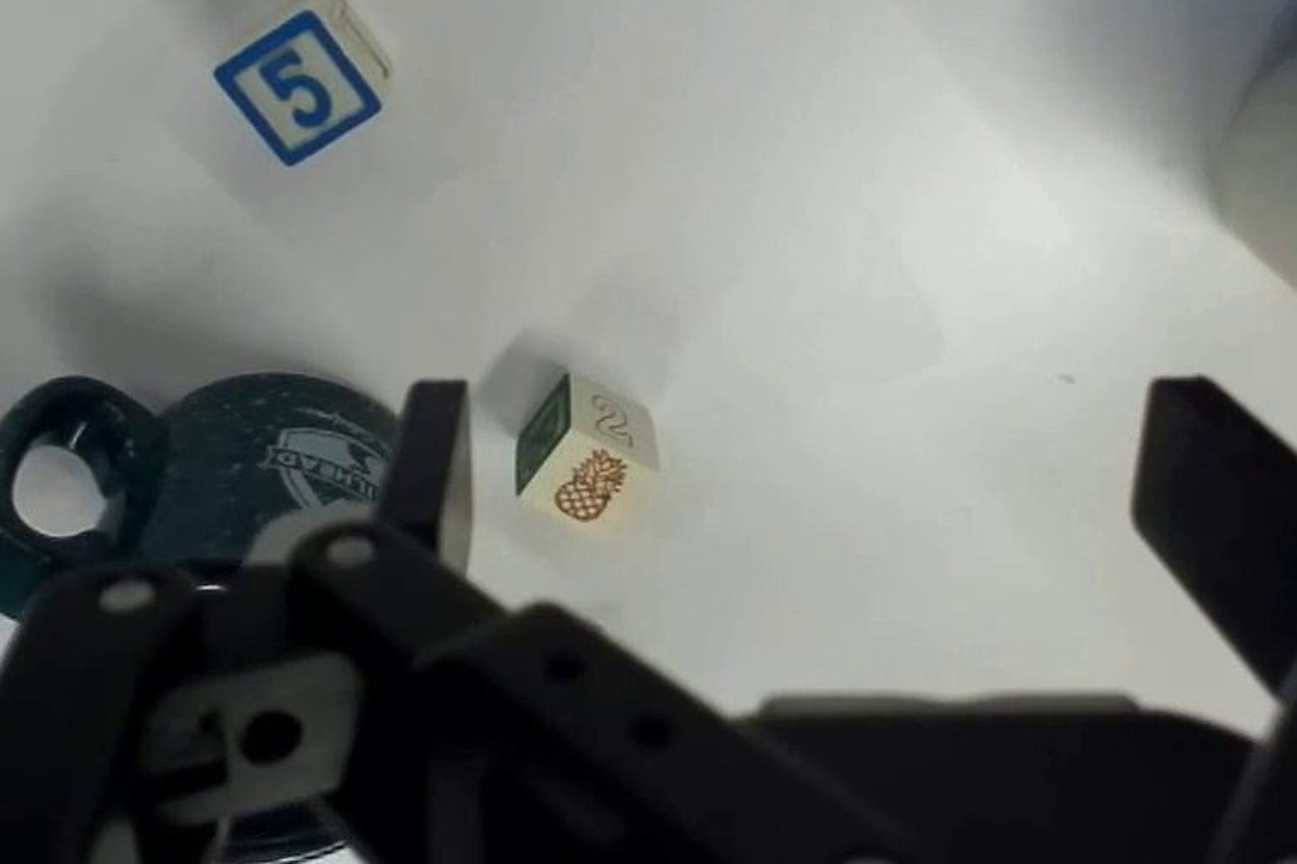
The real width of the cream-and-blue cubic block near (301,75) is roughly 3.9cm.
